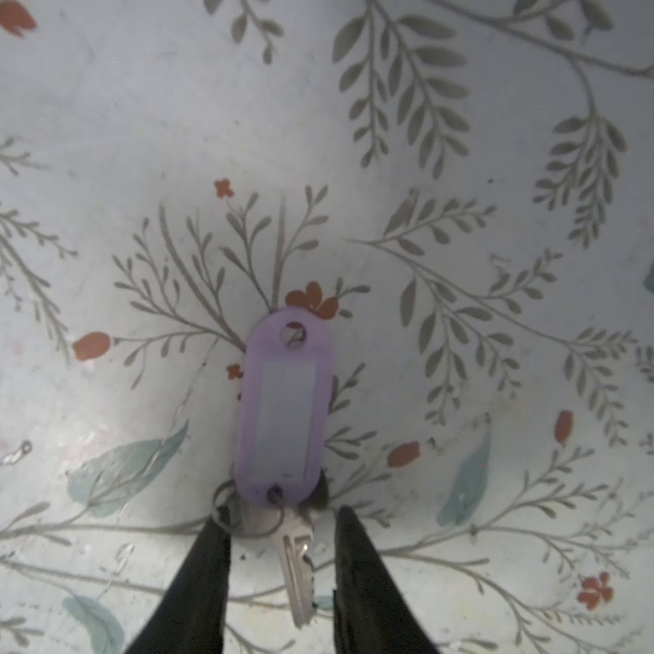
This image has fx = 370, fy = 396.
does the gripper's pointing line pass within 5cm of the lilac key @ 287,385
(Y/N)
Y
